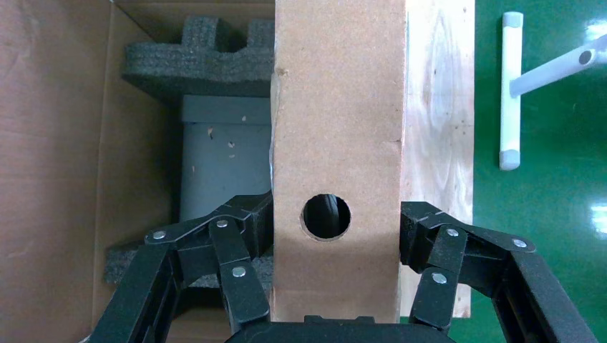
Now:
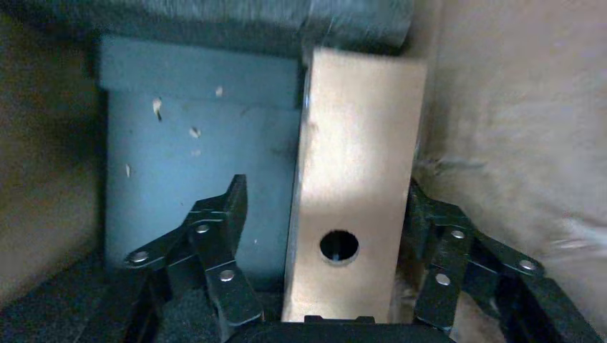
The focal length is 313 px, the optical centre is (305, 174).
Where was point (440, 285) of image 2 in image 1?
on the gripper
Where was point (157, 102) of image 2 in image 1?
[210, 129]
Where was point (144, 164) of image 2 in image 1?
[202, 165]
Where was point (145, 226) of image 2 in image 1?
[202, 202]
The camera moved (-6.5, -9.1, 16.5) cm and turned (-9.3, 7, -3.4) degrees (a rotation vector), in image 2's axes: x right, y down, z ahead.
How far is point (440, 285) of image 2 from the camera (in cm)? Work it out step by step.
In image 1: it moves with the camera, so can't triangulate
Depth by eye ≈ 8.6 cm
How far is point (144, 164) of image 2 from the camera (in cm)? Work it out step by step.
In image 1: (202, 165)
Lens distortion: small
Without the rotation = (202, 165) rotated by (9.3, -7, 3.4) degrees = (157, 104)
Disparity in y = 104 − 164 = -60 px
Pixels from centre = 104 − 174 = -70 px
Depth = (focal length × move down − pixels from centre × move ahead) ÷ disparity = (313 × (-9.1) − (-70) × 16.5) ÷ (-60) = (-2848.3 − (-1155)) ÷ (-60) = -1693.3 ÷ (-60) = 28.2 cm
